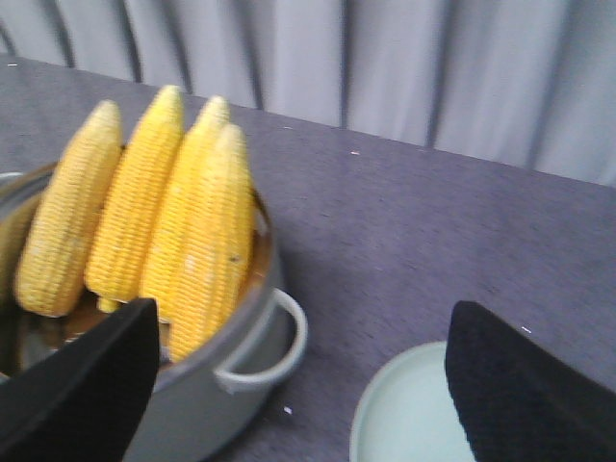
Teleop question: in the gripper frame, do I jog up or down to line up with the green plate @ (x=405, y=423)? Down
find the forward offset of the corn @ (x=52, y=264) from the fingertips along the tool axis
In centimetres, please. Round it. Approx. 24 cm
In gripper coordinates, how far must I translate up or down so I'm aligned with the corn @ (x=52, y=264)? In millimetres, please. Down by 99 mm
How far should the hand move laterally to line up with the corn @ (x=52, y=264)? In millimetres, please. Left by 199 mm
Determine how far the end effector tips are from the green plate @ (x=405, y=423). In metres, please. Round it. Approx. 0.31 m
